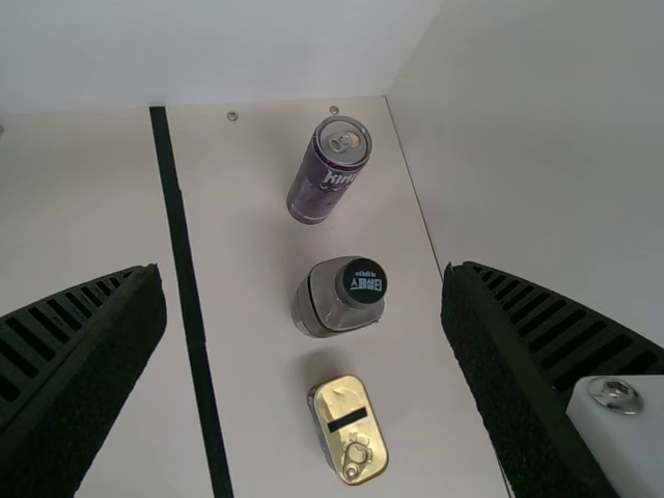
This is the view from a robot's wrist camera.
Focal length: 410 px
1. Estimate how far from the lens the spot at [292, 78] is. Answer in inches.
20.2 in
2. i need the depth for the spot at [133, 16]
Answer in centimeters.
37.3 cm
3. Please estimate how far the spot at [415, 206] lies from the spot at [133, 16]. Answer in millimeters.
384 mm
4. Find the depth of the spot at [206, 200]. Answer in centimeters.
48.1 cm
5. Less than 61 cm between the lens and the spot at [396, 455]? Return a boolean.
true
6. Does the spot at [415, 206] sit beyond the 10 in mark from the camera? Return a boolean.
true
